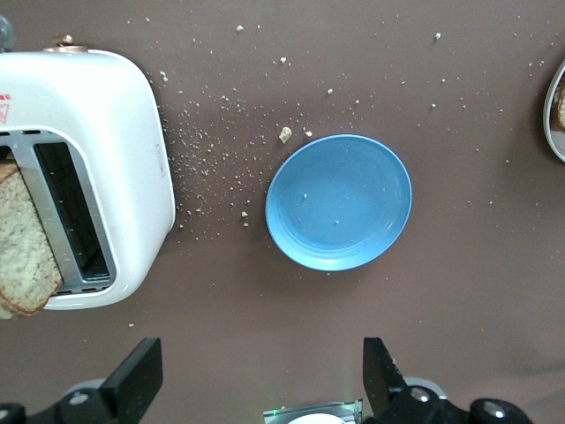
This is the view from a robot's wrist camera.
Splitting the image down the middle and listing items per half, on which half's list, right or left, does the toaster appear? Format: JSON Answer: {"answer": "left"}
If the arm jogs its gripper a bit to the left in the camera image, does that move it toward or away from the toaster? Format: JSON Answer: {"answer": "toward"}
